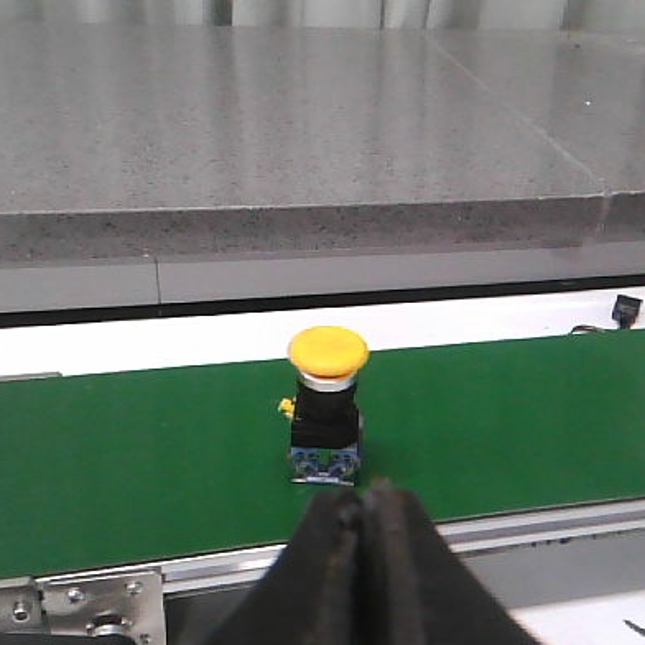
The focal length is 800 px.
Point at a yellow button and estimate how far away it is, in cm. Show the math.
Location: (328, 352)
Opposite edges: (288, 352), (367, 352)
Span in pixels = 367 - 288 = 79 px
True span ~ 3.7 cm
Distance from the camera = focal length * true span / span in pixels = 800 * 3.7 / 79 = 37.5 cm
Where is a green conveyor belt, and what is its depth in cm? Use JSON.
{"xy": [20, 477], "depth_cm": 39.5}
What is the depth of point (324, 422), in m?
0.390
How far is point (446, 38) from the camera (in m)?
1.128
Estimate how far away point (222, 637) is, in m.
0.077
